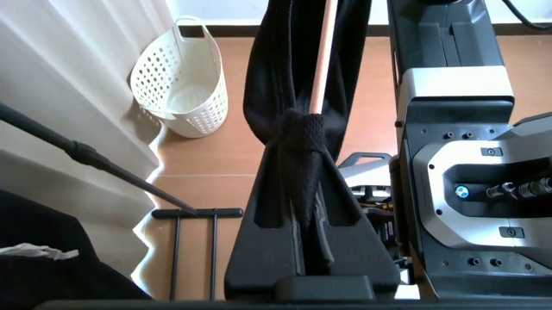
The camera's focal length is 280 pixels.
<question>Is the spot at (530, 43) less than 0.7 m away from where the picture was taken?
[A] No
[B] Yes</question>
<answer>A</answer>
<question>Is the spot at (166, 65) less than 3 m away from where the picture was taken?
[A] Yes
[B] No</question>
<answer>A</answer>
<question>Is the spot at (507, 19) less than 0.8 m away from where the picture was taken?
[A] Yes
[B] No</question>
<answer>B</answer>
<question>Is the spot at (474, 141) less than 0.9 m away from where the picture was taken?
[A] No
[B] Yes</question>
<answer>B</answer>
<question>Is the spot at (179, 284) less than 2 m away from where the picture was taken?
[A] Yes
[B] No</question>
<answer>A</answer>
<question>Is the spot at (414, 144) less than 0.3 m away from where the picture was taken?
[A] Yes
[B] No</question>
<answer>B</answer>
